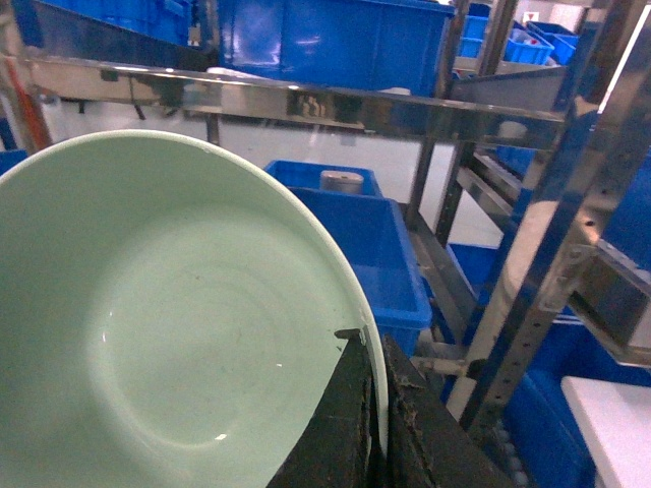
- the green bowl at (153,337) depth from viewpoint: 13.4cm
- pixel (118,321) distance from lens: 13.4cm
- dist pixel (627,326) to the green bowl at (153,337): 57.9cm
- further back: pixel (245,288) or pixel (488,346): pixel (488,346)
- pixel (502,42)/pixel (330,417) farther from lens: pixel (502,42)
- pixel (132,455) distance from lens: 13.0cm
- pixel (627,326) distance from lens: 51.5cm
